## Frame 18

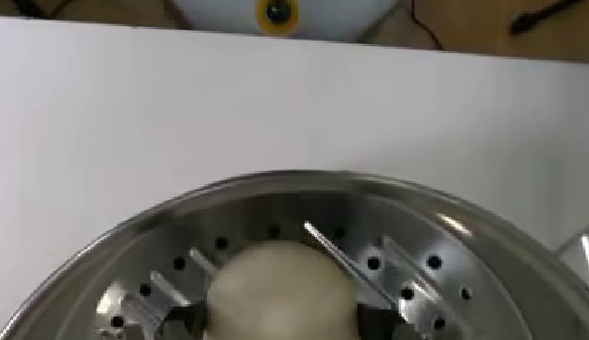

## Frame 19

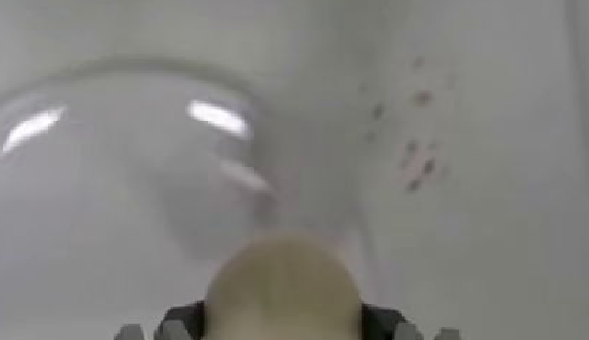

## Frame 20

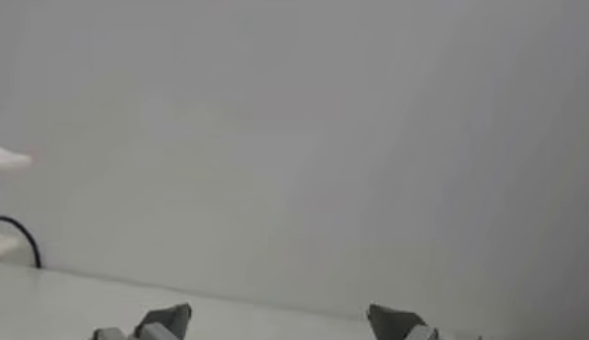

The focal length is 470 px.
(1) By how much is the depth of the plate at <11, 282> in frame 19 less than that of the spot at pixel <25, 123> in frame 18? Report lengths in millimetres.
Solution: 82 mm
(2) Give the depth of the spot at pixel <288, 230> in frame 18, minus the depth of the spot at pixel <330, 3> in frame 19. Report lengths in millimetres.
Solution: -135 mm
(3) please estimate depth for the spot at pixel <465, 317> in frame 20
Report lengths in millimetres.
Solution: 584 mm
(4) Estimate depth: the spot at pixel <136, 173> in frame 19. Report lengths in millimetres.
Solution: 320 mm
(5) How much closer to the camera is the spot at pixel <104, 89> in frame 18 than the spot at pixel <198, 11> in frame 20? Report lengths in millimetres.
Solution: 198 mm
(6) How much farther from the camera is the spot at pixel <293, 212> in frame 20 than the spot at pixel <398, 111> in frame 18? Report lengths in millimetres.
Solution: 184 mm
